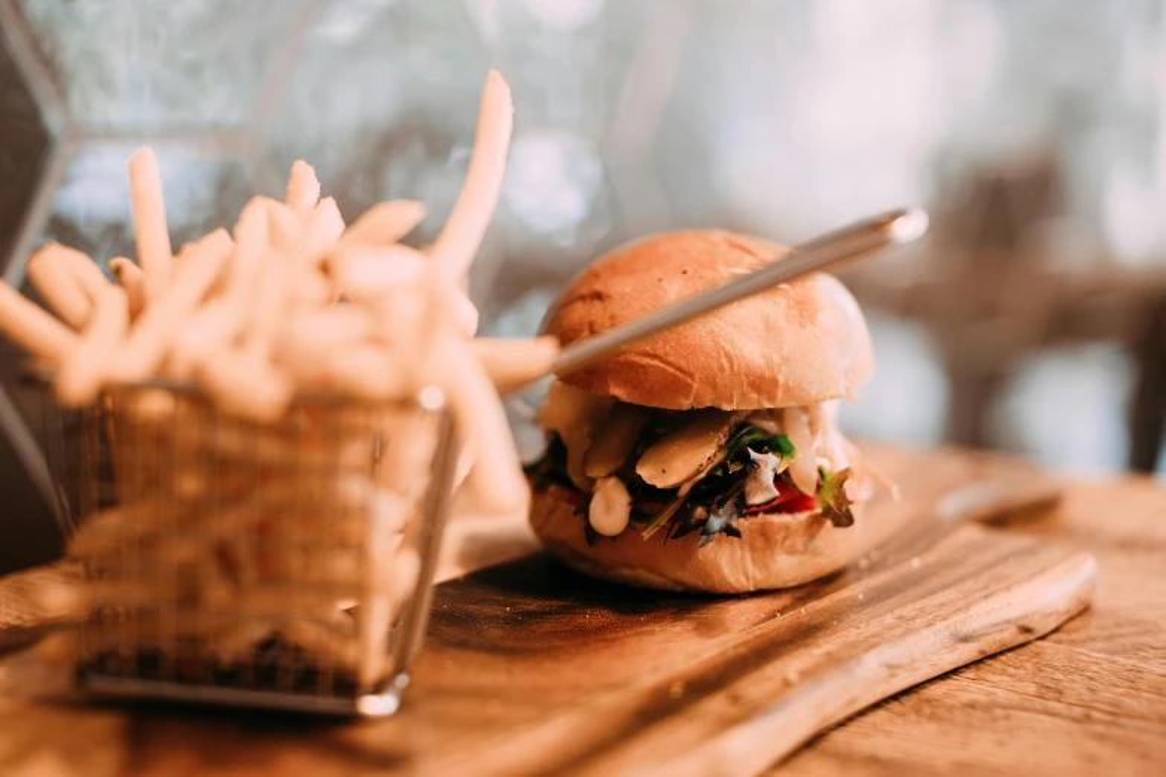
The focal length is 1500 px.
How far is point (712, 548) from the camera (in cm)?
47.3
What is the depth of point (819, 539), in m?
0.49
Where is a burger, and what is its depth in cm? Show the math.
Pixel: (703, 424)
Edge pixels: (676, 588), (736, 234)
Size in pixels = sqrt((736 - 676)^2 + (588 - 234)^2) = 359 px
Actual size: about 11.6 cm
Distance = focal length * actual size / size in pixels = 1500 * 11.6 / 359 = 48.5 cm
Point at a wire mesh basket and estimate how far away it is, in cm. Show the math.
Pixel: (252, 545)
Edge pixels: (70, 533), (437, 557)
Size in pixels = sqrt((437 - 70)^2 + (557 - 533)^2) = 368 px
Actual size: about 8.9 cm
Distance = focal length * actual size / size in pixels = 1500 * 8.9 / 368 = 36.3 cm
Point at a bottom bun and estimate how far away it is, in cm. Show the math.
Pixel: (691, 563)
Edge pixels: (542, 542), (855, 557)
Size in pixels = sqrt((855 - 542)^2 + (557 - 542)^2) = 313 px
Actual size: about 10.1 cm
Distance = focal length * actual size / size in pixels = 1500 * 10.1 / 313 = 48.4 cm
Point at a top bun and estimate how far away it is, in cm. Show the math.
Pixel: (720, 341)
Edge pixels: (553, 305), (871, 350)
Size in pixels = sqrt((871 - 553)^2 + (350 - 305)^2) = 321 px
Actual size: about 10.3 cm
Distance = focal length * actual size / size in pixels = 1500 * 10.3 / 321 = 48.1 cm
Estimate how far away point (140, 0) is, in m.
0.52
